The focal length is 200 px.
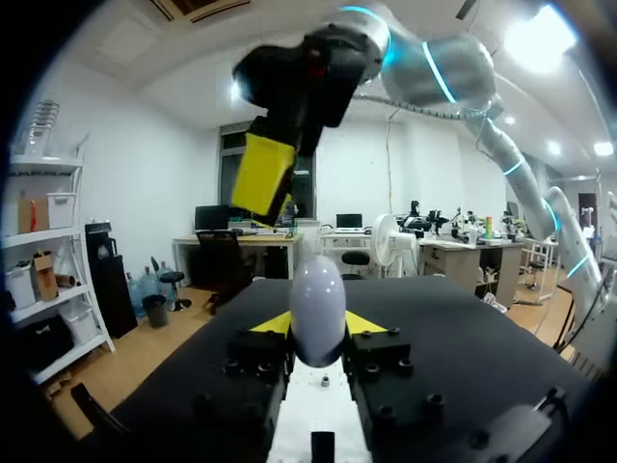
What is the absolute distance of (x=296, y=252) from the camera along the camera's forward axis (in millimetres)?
2597

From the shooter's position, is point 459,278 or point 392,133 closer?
point 459,278

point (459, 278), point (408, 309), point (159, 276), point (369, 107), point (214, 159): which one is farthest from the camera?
point (214, 159)

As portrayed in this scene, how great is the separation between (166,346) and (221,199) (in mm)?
2484

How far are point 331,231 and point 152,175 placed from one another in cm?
234.3

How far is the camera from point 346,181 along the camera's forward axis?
2.75m

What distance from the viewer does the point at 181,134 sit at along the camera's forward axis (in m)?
2.15

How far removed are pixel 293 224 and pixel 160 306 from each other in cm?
180.2

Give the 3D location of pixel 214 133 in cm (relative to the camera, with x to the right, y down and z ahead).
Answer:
(-180.0, -178.6, 288.7)

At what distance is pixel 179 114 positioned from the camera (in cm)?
195.9

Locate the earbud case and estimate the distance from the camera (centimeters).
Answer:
(318, 306), 8.2 centimeters

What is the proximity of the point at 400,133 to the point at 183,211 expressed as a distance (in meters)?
3.33

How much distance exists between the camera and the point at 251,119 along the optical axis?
2632 mm

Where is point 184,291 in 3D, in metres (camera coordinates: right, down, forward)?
(-1.786, 0.751, 2.229)

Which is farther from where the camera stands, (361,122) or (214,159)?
(214,159)

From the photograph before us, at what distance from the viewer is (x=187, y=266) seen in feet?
8.06

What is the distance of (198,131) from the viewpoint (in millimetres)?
2506

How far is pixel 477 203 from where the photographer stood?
2390 mm
